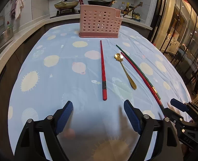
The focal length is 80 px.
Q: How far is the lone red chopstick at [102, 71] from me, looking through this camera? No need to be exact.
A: Estimated at 0.18 m.
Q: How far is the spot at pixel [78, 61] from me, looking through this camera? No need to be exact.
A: Estimated at 0.20 m.
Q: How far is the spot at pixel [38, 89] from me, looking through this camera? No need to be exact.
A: Estimated at 0.13 m.
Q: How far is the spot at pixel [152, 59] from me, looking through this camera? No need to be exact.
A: Estimated at 0.26 m.
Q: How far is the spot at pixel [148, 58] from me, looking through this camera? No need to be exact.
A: Estimated at 0.26 m.
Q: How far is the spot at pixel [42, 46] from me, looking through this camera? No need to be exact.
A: Estimated at 0.24 m.
